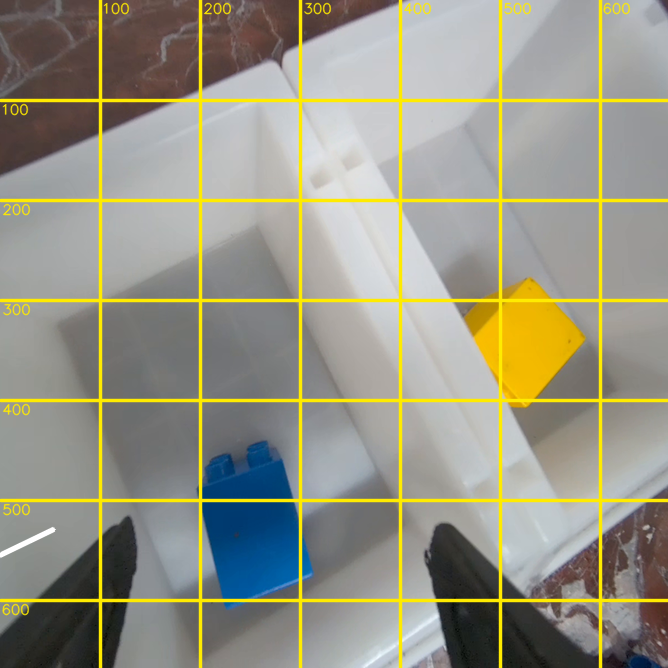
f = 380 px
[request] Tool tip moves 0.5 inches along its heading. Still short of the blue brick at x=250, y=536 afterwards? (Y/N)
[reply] Y
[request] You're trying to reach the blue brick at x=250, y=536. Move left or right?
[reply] The blue brick at x=250, y=536? left.
